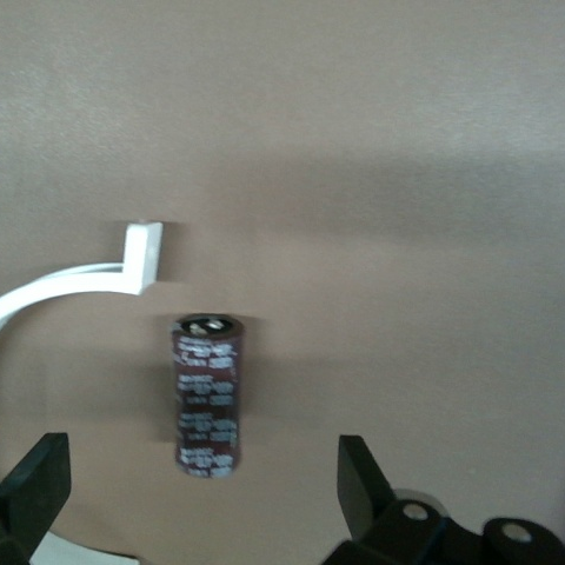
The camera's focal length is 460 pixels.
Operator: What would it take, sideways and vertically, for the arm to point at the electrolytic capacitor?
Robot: Right by 0.1 cm, then up by 2.0 cm.
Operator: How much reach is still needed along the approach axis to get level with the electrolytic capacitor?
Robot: 1.4 cm.
